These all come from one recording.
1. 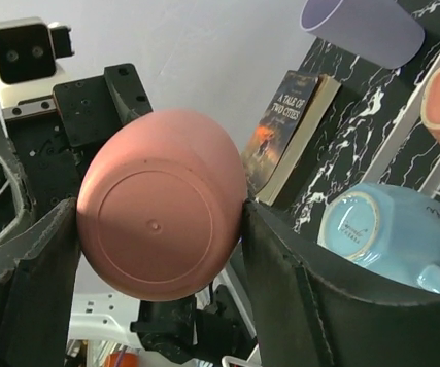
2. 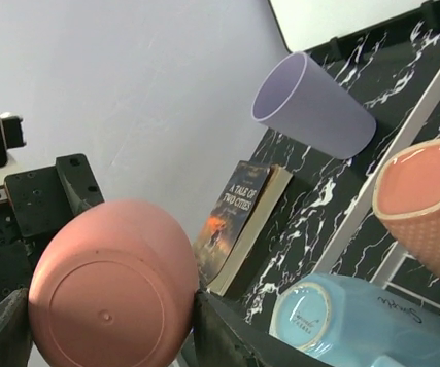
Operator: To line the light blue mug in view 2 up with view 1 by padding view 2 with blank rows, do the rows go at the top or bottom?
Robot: Bottom
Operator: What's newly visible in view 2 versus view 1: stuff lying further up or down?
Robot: Up
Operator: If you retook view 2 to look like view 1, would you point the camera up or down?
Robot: Down
